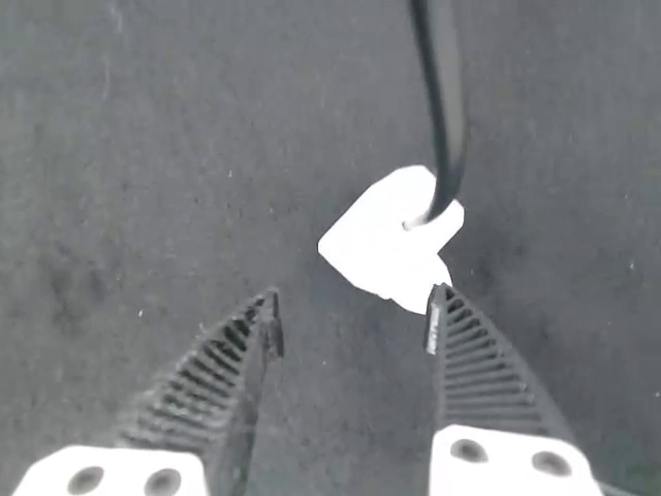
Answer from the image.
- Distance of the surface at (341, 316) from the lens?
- 6.1 in
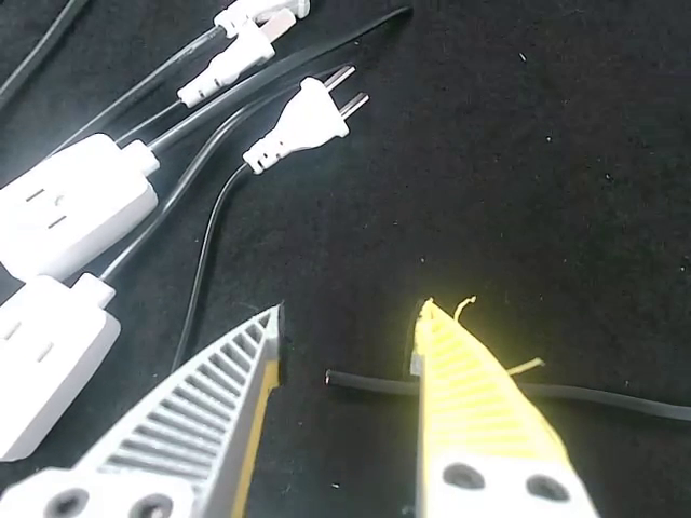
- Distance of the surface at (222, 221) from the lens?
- 7.1 in
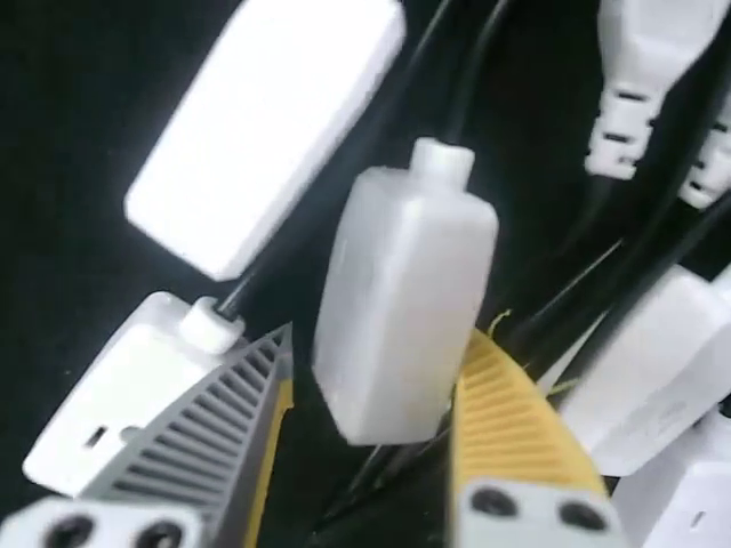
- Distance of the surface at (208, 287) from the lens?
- 4.7 in
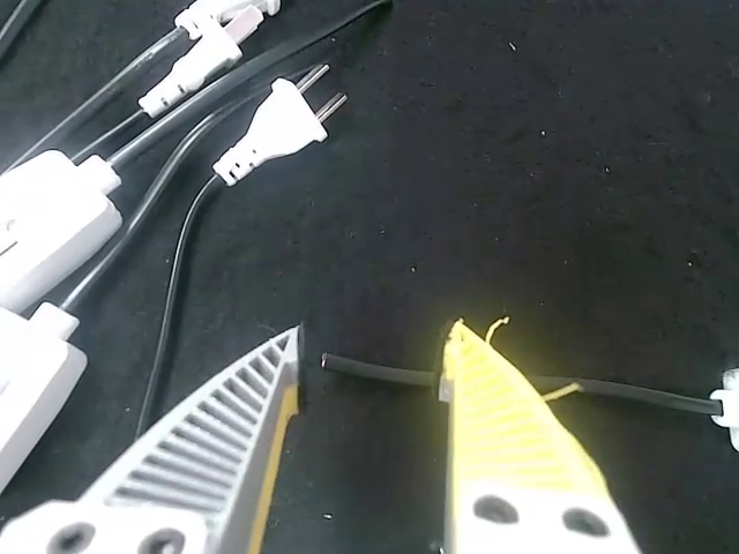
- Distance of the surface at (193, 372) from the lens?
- 6.5 in
